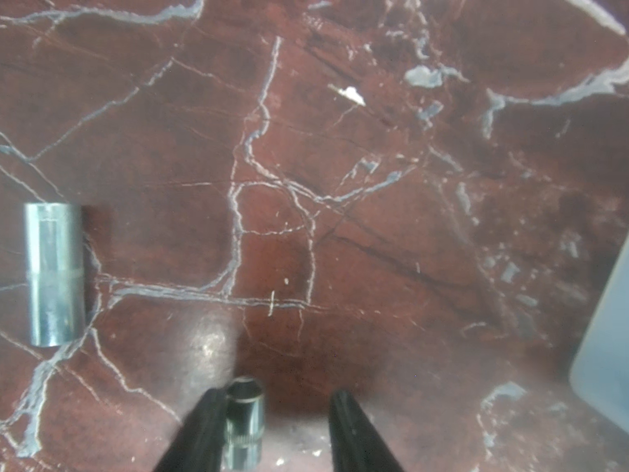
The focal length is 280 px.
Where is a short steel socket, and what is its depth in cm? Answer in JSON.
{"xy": [244, 429], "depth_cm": 10.5}
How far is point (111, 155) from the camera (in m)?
0.109
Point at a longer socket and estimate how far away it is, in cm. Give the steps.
Position in the image: (54, 274)
Edges: (53, 202), (58, 345)
Apparent size = √((58 − 53)² + (345 − 202)²) = 143 px
Physical size ≈ 4.8 cm
Distance = focal length × physical size ÷ apparent size = 280 × 4.8 ÷ 143 = 9.4 cm
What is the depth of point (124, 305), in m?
0.113
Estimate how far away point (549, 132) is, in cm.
10.1
